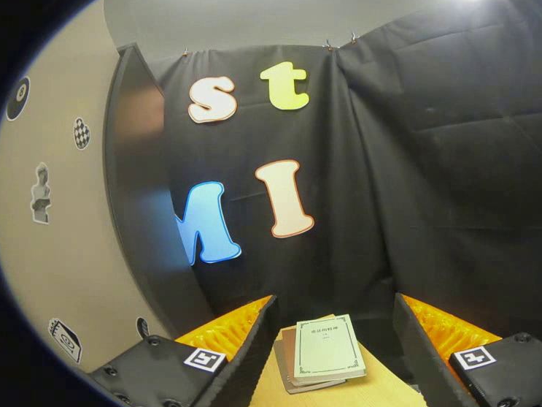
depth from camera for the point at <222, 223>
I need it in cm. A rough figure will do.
78 centimeters
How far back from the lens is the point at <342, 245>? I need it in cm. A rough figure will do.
86 centimeters
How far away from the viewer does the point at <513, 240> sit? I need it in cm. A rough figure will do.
36 centimeters
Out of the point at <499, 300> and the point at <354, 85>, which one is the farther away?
the point at <354, 85>
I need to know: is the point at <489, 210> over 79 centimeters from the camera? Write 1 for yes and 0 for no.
0
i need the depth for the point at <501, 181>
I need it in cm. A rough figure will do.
39 centimeters
